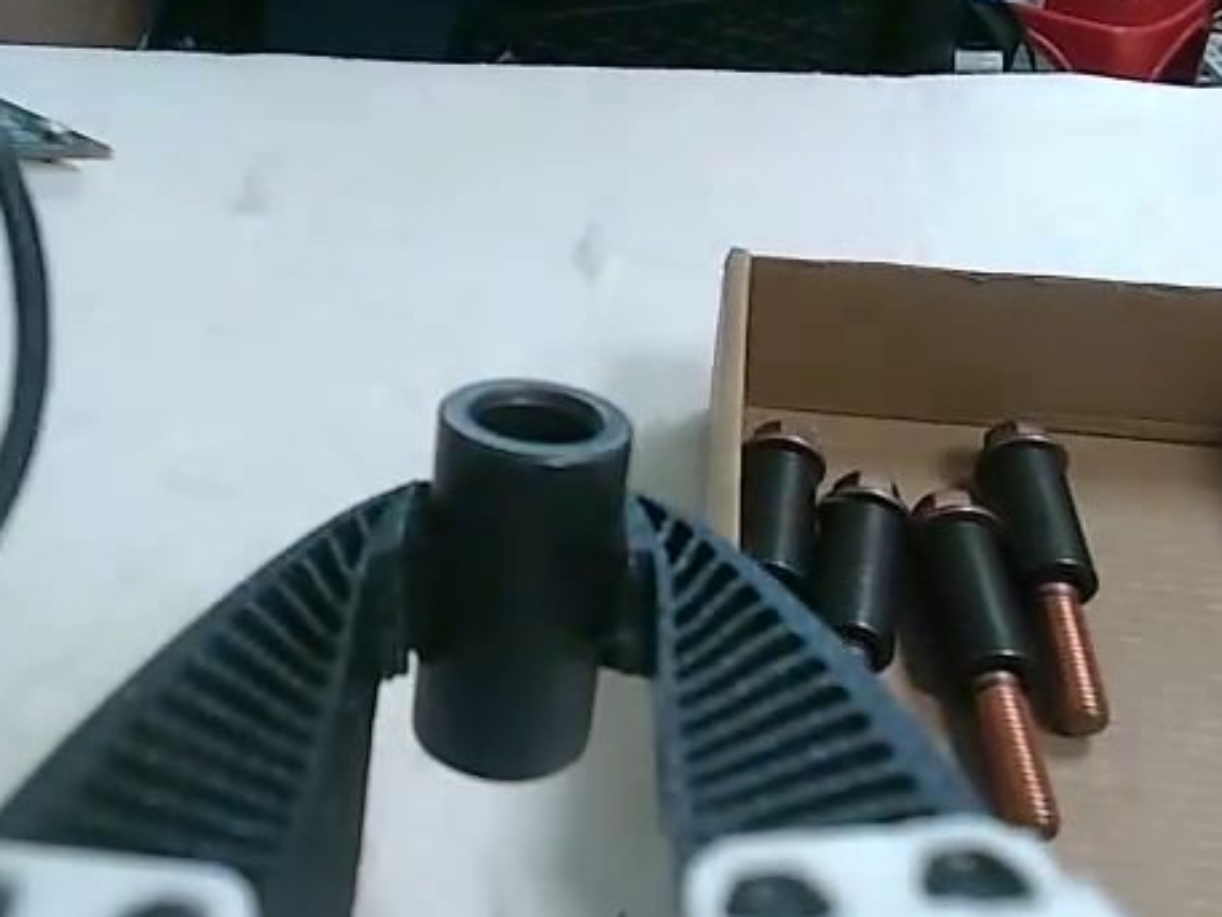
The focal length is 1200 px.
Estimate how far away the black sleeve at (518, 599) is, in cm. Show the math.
True span ≈ 4.4 cm
Edges: (518, 380), (518, 781)
Span in pixels = 781 - 380 = 401 px
Distance = focal length * true span / span in pixels = 1200 * 4.4 / 401 = 13.2 cm
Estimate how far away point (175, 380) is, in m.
0.32
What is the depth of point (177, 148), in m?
0.41
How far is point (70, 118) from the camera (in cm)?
43.1
